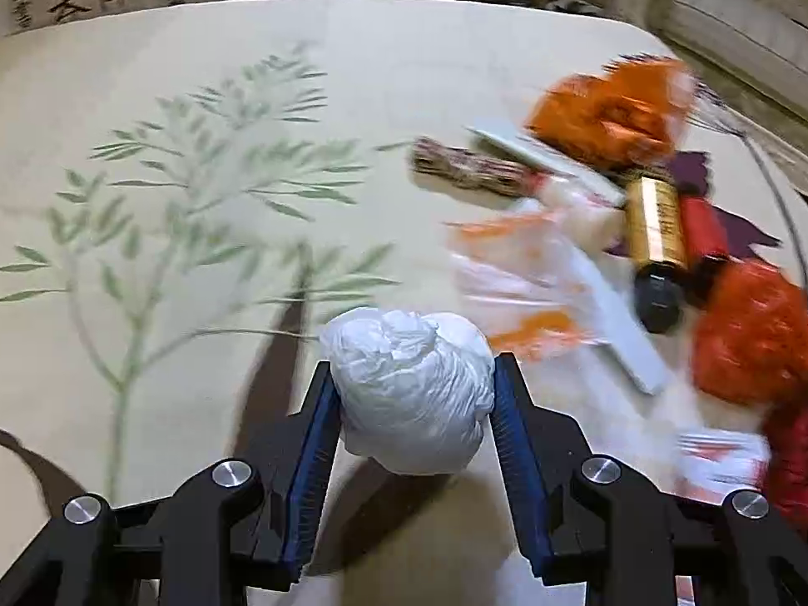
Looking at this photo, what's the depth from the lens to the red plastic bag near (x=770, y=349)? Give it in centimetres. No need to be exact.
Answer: Looks like 14cm.
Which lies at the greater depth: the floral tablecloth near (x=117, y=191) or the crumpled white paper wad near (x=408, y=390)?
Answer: The floral tablecloth, it's more distant.
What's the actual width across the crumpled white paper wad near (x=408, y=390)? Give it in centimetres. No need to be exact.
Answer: Something like 3cm.
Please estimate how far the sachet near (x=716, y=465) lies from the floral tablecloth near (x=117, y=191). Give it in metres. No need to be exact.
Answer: approx 0.28m
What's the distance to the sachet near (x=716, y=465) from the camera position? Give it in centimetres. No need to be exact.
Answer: 13cm or so.
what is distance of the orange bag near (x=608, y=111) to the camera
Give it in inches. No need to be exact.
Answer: Approximately 9in.
